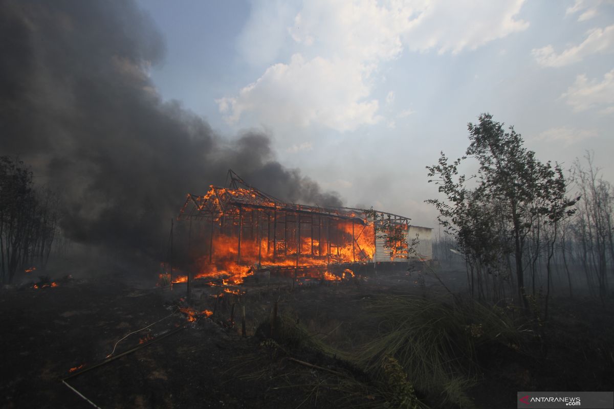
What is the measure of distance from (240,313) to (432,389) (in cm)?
829

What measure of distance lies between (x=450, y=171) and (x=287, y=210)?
1463 cm

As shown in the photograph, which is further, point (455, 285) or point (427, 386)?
point (455, 285)

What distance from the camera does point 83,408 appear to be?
4.99 meters

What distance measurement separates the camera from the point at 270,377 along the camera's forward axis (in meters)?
5.75

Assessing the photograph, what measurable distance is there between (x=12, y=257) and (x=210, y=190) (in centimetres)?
1388

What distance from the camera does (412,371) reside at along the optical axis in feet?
17.9

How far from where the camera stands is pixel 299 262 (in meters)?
23.2

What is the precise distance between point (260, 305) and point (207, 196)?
9601 mm

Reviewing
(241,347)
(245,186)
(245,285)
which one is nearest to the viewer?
(241,347)

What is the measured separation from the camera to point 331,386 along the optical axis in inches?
202

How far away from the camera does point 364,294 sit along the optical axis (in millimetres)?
15625

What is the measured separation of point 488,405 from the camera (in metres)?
5.17

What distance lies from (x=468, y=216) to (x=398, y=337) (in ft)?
16.4

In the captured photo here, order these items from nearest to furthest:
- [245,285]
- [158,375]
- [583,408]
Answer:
[583,408] → [158,375] → [245,285]

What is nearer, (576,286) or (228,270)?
(228,270)

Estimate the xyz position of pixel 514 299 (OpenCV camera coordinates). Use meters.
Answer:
(10.23, 4.69, 13.28)

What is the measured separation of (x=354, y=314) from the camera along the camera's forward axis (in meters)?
11.4

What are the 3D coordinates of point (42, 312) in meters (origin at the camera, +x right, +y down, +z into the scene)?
(-10.33, 4.23, 10.56)

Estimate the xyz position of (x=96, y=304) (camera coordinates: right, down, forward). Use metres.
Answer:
(-9.41, 4.49, 12.07)

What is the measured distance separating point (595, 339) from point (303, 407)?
9215 mm

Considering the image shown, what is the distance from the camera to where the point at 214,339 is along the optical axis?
818 centimetres
